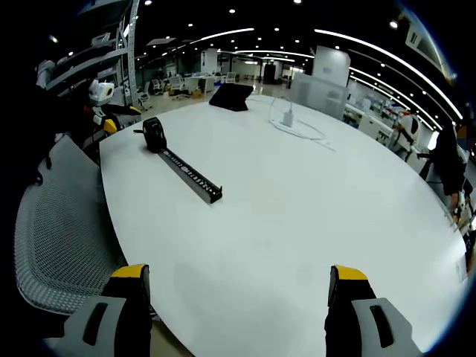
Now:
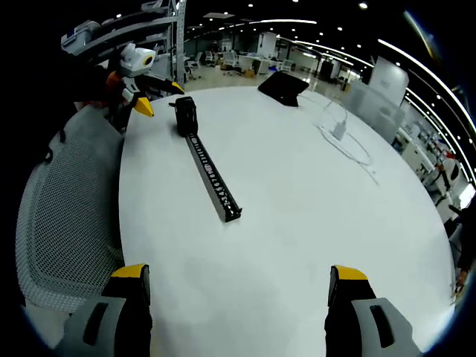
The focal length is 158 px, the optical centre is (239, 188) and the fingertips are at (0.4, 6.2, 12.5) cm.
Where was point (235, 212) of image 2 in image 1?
[216, 192]
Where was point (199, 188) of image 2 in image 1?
[180, 186]
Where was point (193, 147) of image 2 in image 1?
[167, 158]
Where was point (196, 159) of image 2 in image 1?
[172, 165]
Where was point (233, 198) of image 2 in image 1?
[212, 184]
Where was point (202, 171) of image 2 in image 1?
[180, 172]
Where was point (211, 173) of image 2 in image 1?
[188, 172]
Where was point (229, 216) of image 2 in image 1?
[213, 196]
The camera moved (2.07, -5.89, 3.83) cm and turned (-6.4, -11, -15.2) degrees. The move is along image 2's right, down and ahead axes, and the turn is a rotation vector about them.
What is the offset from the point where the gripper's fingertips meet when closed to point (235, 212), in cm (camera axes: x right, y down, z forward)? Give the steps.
In image 1: (216, 192)
Lens distortion: small
With the camera's turn undone = (216, 192) rotated by (6.4, 11, 15.2) degrees = (248, 172)
Disparity in y = 172 - 212 = -40 px
Pixels from centre = 172 - 188 = -16 px
Depth = (focal length * move down - pixels from centre * move ahead) / disparity = (158 * (-5.89) - (-16) * 3.83) / (-40) = (-930.62 - (-61.28)) / (-40) = -869.34 / (-40) = 21.7 cm
Right of the camera = (x - centre x) * depth / focal length = (235 - 239) * 21.7 / 158 = -0.5 cm
Down from the camera = (y - centre y) * depth / focal length = (212 - 188) * 21.7 / 158 = 3.3 cm
From the fingertips = (right, down, depth) - fingertips = (-0.5, 3.3, 21.7) - (0.4, 6.2, 12.5) = (-0.9, -2.9, 9.2) cm
Between the fingers? no
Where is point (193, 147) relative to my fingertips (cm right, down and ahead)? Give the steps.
In image 1: (167, 158)
Lens distortion: too large to triangulate
Estimated depth: about 30.9 cm
Right of the camera: about -9.5 cm
Down from the camera: about -8.4 cm
From the fingertips = (right, down, depth) - fingertips = (-9.5, -8.4, 30.9) - (0.4, 6.2, 12.5) = (-9.9, -14.6, 18.4) cm
Between the fingers? no
